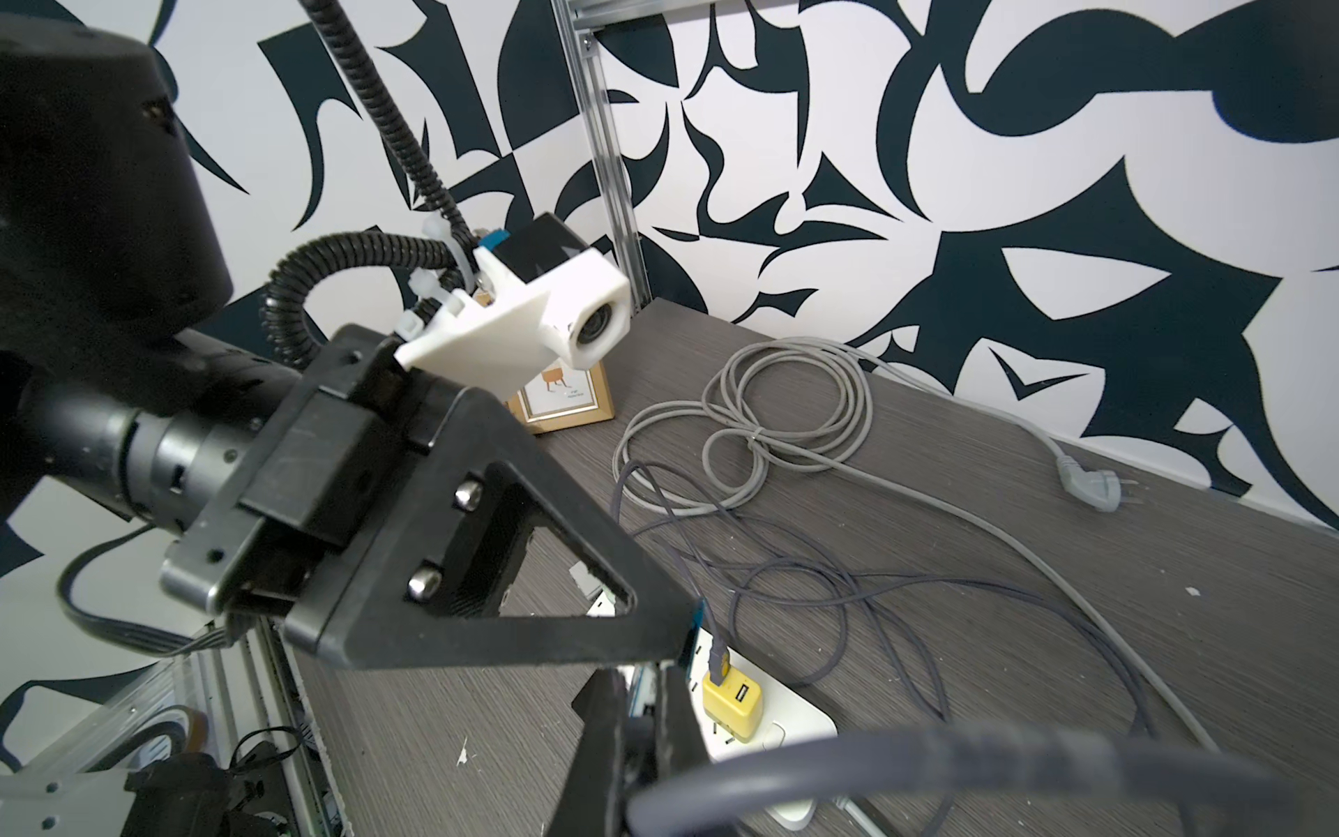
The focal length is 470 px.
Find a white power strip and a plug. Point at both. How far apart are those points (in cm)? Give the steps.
White power strip: at (792, 722), depth ≈ 34.6 cm
Plug: at (732, 699), depth ≈ 33.0 cm
Difference across the image ≈ 5.4 cm
Depth difference = 34.6 − 33.0 = 1.6 cm
Distance = √(difference across the image² + depth difference²) = √(5.4² + 1.6²) = 5.6 cm
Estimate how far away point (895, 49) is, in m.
0.42
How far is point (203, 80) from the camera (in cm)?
42.1
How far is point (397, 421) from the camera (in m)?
0.12
